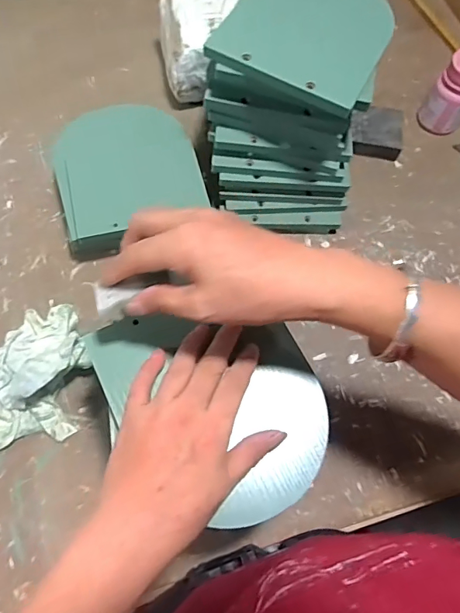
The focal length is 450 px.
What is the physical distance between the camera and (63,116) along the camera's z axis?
607 mm

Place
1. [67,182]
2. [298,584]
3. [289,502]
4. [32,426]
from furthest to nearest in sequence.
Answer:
[67,182], [32,426], [289,502], [298,584]

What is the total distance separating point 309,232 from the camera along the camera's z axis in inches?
22.47

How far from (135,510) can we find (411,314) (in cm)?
20.0

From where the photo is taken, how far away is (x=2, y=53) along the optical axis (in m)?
0.617

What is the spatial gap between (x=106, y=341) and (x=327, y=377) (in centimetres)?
26.4

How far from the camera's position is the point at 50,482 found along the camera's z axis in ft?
1.468

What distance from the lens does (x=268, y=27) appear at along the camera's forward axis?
413 mm

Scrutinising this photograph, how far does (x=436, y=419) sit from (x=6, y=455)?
0.445m

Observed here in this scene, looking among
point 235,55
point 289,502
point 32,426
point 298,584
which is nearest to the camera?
point 298,584

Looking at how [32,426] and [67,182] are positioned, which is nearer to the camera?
[32,426]

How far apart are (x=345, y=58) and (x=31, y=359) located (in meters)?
0.402

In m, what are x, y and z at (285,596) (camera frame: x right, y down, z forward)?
(0.028, 0.144, 0.234)

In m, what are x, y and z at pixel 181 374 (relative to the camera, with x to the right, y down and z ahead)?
(-0.034, 0.047, 0.319)

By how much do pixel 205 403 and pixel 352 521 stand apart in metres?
0.249

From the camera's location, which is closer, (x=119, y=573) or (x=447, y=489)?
(x=119, y=573)

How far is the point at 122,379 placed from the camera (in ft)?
1.123

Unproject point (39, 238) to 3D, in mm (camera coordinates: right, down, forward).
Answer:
(-231, -82, 540)

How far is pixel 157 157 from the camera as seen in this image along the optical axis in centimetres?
53.0

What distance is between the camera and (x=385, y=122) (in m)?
0.614

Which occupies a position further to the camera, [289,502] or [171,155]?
[171,155]

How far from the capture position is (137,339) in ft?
1.166

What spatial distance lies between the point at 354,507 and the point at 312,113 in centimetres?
39.8
